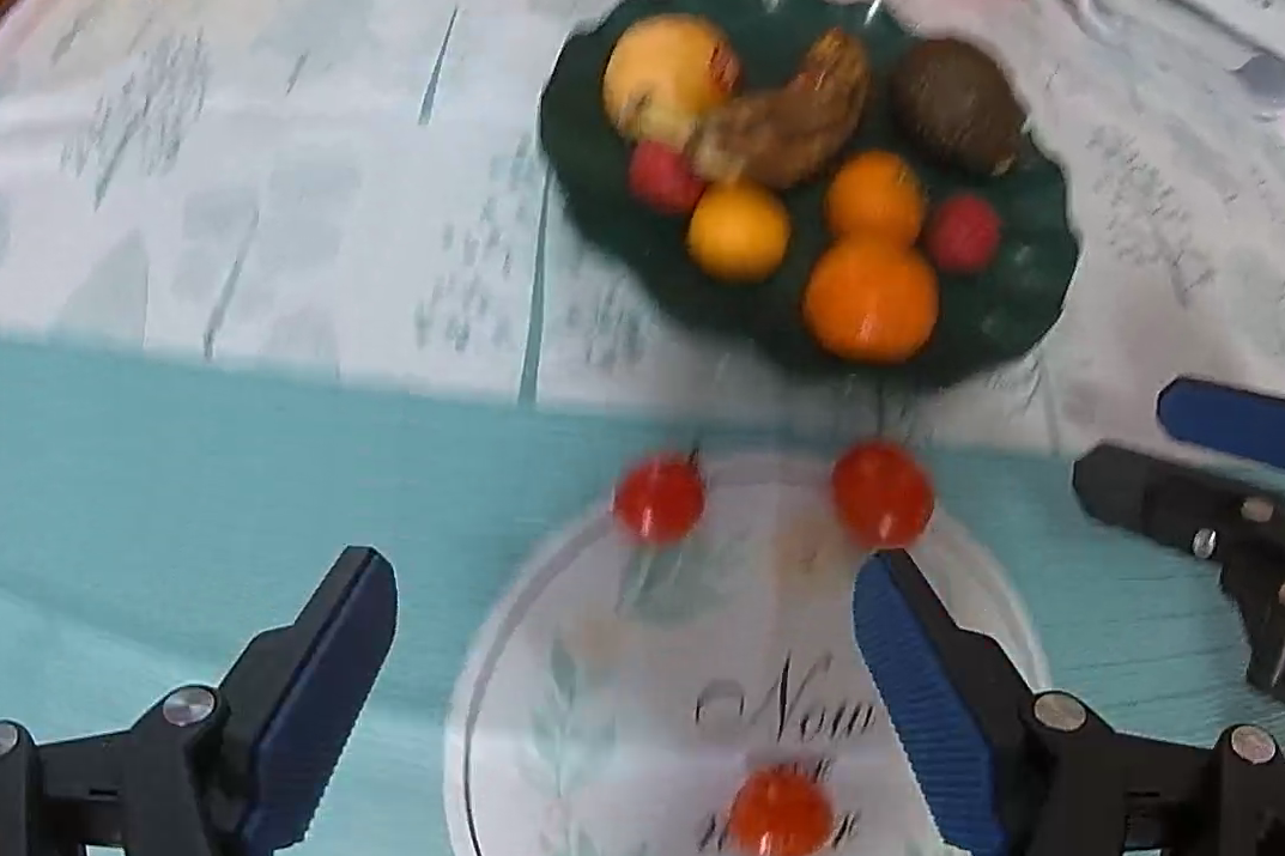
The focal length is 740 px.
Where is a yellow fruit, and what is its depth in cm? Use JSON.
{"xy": [737, 229], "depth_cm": 25.7}
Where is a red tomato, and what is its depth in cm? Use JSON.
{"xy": [883, 495], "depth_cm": 22.0}
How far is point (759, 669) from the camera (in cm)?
21.4
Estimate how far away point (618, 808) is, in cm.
19.1
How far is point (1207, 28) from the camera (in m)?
0.368
